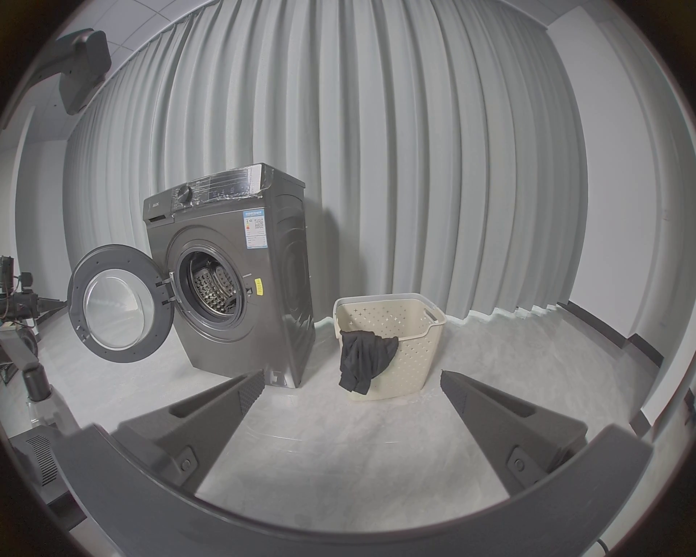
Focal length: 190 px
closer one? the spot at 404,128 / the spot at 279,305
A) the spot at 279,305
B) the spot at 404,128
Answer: A
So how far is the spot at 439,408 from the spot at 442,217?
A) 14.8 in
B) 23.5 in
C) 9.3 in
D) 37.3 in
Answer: D
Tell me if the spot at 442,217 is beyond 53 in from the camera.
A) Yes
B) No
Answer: B
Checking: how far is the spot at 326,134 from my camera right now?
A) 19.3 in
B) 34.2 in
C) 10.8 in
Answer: B
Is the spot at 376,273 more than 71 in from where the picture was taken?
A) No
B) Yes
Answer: A
